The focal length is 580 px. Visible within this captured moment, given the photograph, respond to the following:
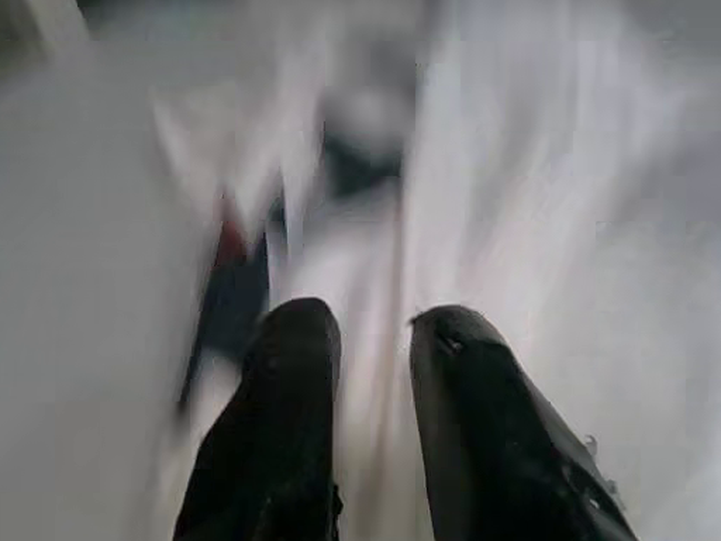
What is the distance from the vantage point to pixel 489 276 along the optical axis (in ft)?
0.529

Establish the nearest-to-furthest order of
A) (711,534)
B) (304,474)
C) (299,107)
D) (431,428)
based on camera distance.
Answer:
(304,474) < (431,428) < (711,534) < (299,107)

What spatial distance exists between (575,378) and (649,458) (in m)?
0.025

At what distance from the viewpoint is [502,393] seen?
6.8 centimetres

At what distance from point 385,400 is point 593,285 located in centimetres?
8.4

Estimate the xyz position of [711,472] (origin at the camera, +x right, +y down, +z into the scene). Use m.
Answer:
(0.080, 0.046, 0.133)

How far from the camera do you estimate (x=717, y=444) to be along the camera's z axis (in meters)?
0.139

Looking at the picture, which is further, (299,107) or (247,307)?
(299,107)

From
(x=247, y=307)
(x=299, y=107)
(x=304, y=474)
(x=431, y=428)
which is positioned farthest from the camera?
(x=299, y=107)

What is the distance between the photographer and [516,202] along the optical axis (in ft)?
0.590

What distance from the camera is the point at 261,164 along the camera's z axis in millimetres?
217

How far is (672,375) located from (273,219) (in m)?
0.125

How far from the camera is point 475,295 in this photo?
15.6 cm

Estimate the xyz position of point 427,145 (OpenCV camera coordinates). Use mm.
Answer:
(23, -43, 198)

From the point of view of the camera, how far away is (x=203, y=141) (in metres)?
0.327

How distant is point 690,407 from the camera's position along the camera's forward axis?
147 mm

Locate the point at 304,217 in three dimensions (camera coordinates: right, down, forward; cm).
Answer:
(-1.8, -1.7, 18.0)

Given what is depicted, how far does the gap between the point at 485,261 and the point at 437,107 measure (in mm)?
77

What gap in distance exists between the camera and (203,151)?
0.318m

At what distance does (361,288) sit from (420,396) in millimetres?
59

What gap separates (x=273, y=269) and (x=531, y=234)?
0.079 m

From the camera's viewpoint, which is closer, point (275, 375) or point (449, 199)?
point (275, 375)

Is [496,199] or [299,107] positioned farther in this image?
[299,107]
